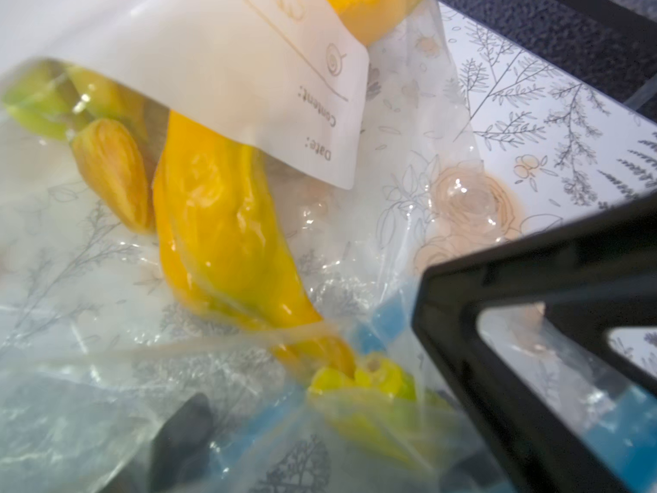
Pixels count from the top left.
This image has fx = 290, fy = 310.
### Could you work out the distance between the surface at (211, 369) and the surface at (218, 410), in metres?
That's roughly 0.012 m.

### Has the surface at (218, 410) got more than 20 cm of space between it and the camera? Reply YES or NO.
NO

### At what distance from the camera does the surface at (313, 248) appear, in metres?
0.124 m or so.

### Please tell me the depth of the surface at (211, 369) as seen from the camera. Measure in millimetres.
About 101 mm from the camera.

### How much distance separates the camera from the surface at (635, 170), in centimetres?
Roughly 17.1 cm.

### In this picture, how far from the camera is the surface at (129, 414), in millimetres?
Approximately 93 mm.

